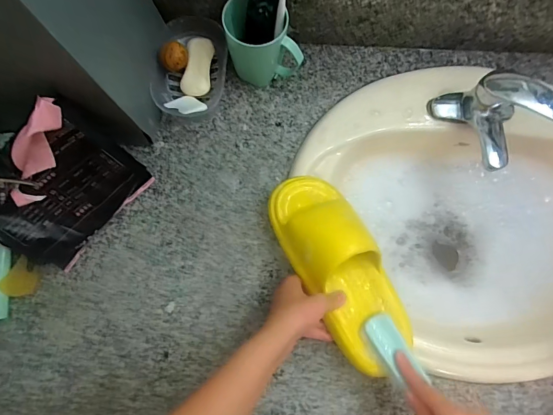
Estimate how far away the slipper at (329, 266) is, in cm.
45.4
